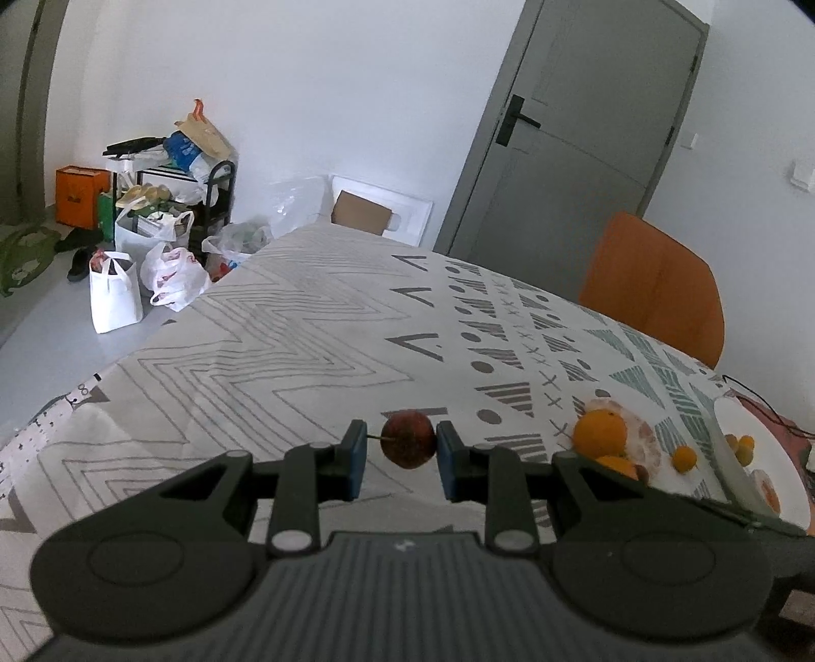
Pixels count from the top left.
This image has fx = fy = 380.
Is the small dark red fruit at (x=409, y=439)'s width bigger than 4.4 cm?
nope

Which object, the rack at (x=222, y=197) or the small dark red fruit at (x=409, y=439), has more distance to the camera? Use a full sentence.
Between the rack at (x=222, y=197) and the small dark red fruit at (x=409, y=439), the object deeper in the scene is the rack.

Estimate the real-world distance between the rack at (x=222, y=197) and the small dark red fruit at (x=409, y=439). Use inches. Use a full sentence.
The 3D distance between the rack at (x=222, y=197) and the small dark red fruit at (x=409, y=439) comes to 70.2 in.

